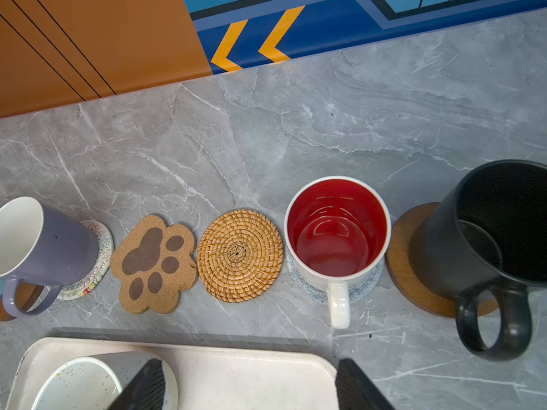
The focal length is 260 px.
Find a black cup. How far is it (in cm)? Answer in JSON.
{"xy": [515, 234], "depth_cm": 22.2}
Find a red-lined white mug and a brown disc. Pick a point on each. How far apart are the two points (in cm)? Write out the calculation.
Red-lined white mug: pixel (336, 223), depth ≈ 28.2 cm
Brown disc: pixel (240, 247), depth ≈ 31.6 cm
Difference in the image plane ≈ 10.8 cm
Depth difference = 31.6 − 28.2 = 3.4 cm
Total distance = √(difference in the image plane² + depth difference²) = √(10.8² + 3.4²) = 11.3 cm
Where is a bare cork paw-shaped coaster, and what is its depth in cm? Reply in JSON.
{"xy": [152, 265], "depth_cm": 33.2}
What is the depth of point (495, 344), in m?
0.171
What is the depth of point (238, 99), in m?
0.406
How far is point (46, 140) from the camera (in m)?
0.479
